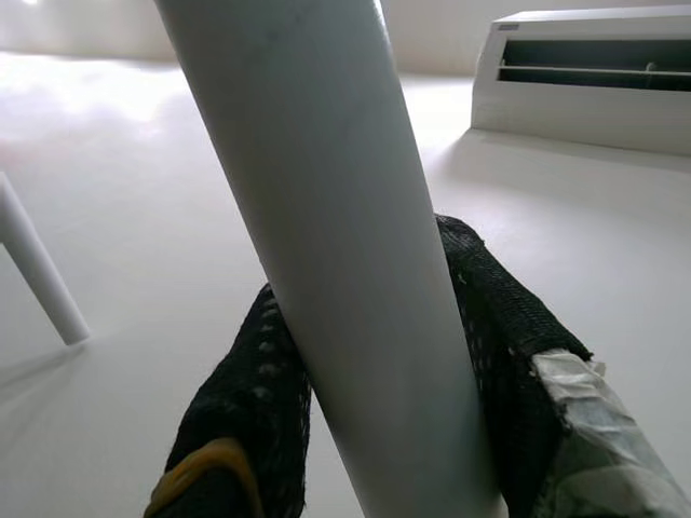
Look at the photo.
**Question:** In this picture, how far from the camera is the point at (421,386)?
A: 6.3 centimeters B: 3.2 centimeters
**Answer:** A

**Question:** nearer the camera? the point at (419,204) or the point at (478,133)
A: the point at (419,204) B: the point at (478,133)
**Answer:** A

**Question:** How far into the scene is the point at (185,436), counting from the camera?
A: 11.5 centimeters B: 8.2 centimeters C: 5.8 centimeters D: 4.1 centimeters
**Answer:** C

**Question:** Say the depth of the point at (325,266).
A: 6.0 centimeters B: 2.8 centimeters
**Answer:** A

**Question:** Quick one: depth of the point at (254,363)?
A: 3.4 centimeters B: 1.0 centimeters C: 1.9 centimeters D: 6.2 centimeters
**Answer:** D

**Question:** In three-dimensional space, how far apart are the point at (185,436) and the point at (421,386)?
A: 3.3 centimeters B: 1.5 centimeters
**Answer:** A

